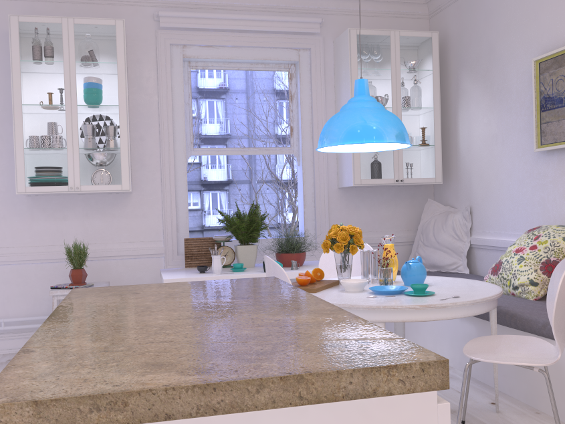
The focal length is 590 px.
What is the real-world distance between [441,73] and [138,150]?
2762 millimetres

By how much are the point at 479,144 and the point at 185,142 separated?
242 cm

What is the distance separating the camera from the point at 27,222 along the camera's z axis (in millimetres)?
4721

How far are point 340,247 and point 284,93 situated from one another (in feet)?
8.10

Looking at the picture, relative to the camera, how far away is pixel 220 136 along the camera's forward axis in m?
5.23

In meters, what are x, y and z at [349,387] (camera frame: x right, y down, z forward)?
(0.10, 0.25, 0.84)

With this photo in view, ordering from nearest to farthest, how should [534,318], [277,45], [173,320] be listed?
[173,320] → [534,318] → [277,45]

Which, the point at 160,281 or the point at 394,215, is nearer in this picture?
the point at 160,281

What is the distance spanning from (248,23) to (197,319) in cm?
421

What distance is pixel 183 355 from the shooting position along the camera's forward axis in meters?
0.96

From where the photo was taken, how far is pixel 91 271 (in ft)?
15.9

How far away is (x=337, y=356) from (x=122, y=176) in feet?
12.7

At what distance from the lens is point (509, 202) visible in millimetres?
4438

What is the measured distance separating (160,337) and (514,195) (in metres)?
3.82

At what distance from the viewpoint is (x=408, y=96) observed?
5066 mm

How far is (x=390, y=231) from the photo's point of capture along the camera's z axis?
215 inches

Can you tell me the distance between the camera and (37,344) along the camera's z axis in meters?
1.07

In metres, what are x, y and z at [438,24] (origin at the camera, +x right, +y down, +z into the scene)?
(1.41, -1.69, 5.38)

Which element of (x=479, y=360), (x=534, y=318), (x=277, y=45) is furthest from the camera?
(x=277, y=45)

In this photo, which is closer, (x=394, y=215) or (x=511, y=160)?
(x=511, y=160)

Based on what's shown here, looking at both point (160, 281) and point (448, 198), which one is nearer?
point (160, 281)

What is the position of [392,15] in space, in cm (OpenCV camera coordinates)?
(101, -179, 545)

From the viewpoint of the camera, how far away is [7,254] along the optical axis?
4.67 m
